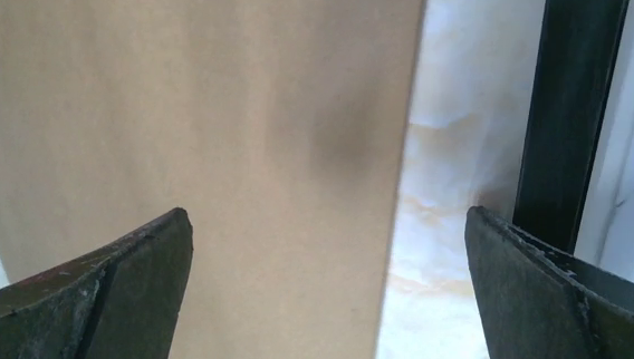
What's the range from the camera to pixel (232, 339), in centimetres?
25.7
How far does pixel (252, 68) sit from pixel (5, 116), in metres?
0.189
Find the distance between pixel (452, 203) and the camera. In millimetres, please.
150
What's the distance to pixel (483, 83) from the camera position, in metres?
0.128
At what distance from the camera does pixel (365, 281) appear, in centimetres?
18.7
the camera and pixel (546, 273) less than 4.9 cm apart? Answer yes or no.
no
